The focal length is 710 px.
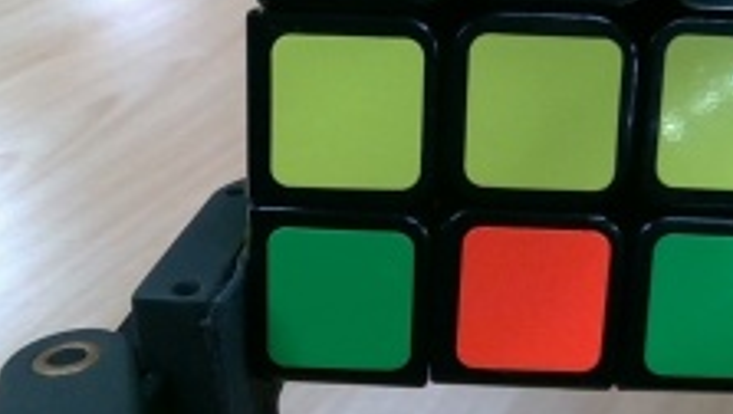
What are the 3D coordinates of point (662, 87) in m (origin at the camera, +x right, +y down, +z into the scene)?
(0.031, -0.013, 0.073)

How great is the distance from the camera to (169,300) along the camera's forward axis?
2.91 inches

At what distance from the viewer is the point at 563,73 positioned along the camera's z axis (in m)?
0.07

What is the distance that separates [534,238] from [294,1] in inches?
1.42

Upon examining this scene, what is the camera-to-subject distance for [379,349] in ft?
0.27

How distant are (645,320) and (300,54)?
0.158 feet

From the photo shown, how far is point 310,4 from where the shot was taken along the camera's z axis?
0.248 feet

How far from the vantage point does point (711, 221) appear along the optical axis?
2.95 inches

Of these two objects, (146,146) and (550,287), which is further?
(146,146)

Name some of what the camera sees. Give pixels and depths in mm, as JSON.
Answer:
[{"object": "scrambled puzzle cube", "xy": [534, 96], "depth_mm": 75}]

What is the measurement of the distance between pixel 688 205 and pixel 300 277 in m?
0.04

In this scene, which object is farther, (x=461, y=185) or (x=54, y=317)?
(x=54, y=317)

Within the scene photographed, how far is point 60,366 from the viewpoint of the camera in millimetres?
74

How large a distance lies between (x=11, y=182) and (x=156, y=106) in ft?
0.21

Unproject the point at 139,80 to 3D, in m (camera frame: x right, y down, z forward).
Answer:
(-0.099, -0.056, 0.321)

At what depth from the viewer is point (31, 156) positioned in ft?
0.92

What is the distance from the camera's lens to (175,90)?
1.031 feet

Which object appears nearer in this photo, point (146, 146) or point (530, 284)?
point (530, 284)
